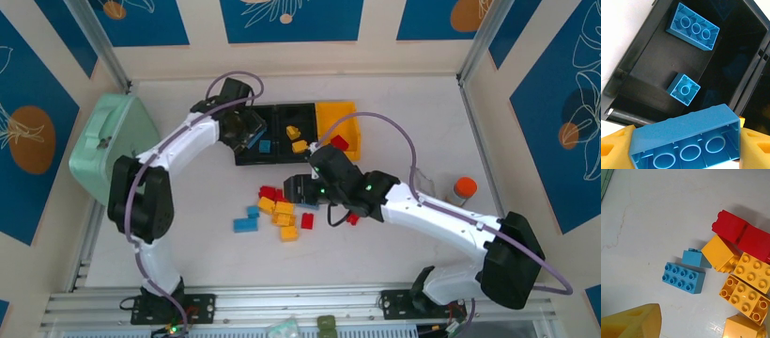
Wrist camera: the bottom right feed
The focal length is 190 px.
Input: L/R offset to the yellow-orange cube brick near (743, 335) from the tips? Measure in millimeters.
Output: 33 millimeters to the right
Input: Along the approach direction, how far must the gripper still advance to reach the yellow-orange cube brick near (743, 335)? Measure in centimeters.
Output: 7.6 centimeters
